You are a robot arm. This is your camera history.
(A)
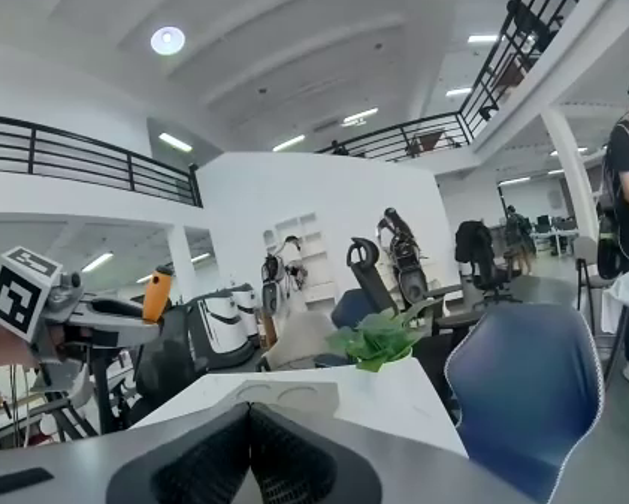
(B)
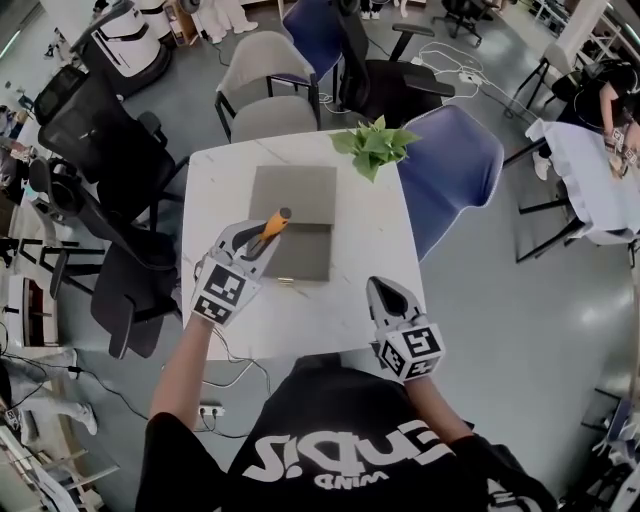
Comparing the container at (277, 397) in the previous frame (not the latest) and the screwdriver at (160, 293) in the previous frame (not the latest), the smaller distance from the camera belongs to the screwdriver.
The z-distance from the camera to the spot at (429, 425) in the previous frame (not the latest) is 1.0 feet.
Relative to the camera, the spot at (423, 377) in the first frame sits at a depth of 1.5 feet.
